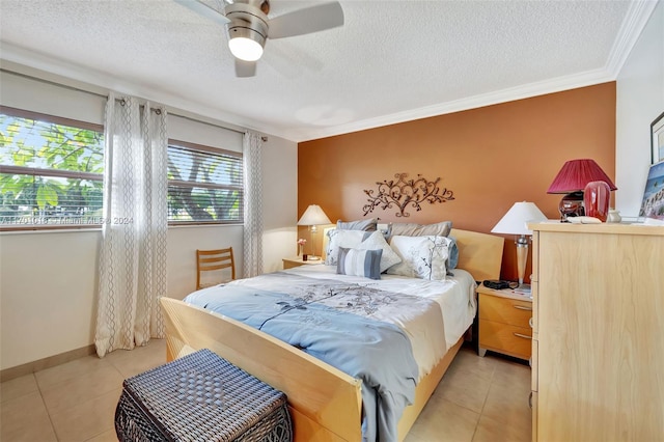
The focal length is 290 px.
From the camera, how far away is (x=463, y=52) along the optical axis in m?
2.12

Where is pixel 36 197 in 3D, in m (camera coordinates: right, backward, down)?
(-2.33, -2.27, -0.18)

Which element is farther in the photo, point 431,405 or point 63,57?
point 63,57

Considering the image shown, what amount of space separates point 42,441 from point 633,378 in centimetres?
287

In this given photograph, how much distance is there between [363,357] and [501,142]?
2.64m

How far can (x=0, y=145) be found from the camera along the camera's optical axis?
2.11 m

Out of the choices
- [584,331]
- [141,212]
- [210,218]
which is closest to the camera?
[584,331]

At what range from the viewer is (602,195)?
4.43 feet

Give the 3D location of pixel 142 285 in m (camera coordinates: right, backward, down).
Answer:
(-1.85, -2.80, 0.63)

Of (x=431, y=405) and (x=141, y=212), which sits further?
(x=141, y=212)

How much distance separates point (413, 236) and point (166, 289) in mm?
2601

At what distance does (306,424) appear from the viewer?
1.19 m

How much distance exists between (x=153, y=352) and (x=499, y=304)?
3085 mm

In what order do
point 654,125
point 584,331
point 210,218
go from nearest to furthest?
point 584,331 → point 654,125 → point 210,218

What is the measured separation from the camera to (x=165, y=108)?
9.59 ft

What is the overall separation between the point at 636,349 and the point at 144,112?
374 cm

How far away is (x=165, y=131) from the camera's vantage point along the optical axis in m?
2.91

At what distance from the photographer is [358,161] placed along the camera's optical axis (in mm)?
3822

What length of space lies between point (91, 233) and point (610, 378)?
3.54m

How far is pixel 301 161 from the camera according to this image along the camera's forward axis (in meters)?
4.43

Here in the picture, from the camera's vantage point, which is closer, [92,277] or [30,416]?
[30,416]

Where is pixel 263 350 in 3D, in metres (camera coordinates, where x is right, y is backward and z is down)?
(-0.31, -1.31, 0.59)

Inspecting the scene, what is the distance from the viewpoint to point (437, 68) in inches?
93.0
